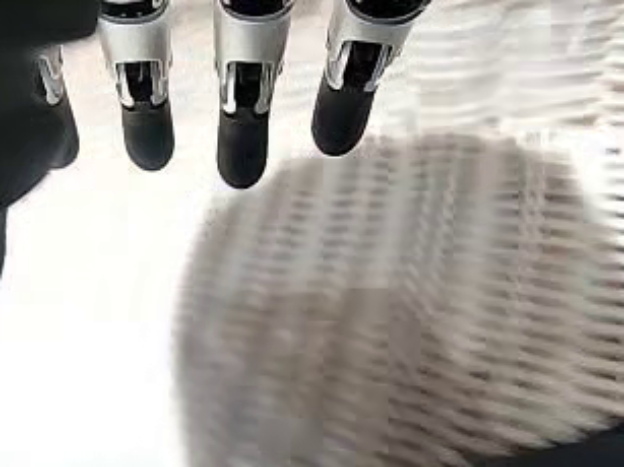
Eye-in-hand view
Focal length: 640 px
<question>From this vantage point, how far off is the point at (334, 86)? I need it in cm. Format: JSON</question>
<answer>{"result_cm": 15.6}</answer>
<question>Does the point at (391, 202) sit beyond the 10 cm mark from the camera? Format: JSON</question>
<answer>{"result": true}</answer>
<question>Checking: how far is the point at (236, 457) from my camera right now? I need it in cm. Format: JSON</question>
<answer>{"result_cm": 19.7}</answer>
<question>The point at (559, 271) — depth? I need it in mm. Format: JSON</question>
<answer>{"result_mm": 212}</answer>
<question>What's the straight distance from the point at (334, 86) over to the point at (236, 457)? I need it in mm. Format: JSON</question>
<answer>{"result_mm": 114}</answer>
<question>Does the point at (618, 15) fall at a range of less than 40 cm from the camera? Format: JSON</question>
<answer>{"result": true}</answer>
